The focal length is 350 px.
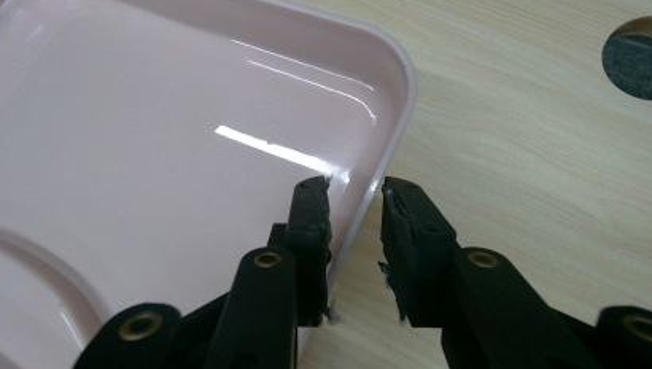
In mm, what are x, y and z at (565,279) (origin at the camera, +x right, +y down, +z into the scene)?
(124, 49, 178)

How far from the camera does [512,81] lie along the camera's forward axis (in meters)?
0.197

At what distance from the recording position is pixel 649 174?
17.8cm

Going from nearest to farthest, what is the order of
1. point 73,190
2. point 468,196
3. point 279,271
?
1. point 279,271
2. point 468,196
3. point 73,190

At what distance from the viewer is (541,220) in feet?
0.604

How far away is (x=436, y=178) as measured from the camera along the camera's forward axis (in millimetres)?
197

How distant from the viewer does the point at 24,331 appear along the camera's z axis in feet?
0.654

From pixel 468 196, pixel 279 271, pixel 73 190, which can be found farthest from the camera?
pixel 73 190

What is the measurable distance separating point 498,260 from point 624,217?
0.511ft

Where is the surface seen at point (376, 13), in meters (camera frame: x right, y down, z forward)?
(0.032, -0.109, 0.220)

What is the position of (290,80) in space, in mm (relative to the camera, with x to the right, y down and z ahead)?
(-21, -62, 204)

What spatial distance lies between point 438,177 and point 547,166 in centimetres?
5.8

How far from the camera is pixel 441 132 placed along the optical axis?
0.201 metres

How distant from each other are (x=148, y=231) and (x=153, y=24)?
0.135 m

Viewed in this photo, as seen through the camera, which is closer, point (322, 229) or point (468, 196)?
point (322, 229)

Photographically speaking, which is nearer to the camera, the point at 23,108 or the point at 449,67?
the point at 449,67

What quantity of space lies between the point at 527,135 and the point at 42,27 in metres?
0.326

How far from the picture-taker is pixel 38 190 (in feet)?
0.715

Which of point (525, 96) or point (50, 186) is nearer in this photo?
point (525, 96)

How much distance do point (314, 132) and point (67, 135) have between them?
16.3cm

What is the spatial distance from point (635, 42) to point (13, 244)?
0.386 meters

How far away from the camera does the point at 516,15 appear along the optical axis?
20.3 centimetres

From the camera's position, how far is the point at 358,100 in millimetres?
196
